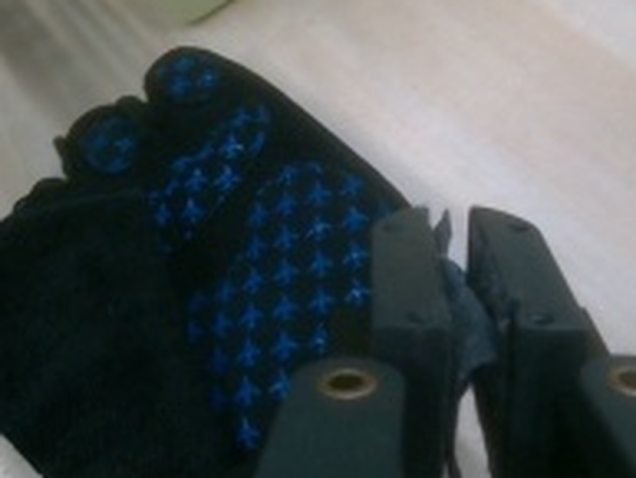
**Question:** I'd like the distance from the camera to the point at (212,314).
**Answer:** 122 mm

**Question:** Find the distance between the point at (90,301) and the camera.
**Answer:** 120 mm

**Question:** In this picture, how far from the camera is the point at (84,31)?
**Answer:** 215 mm

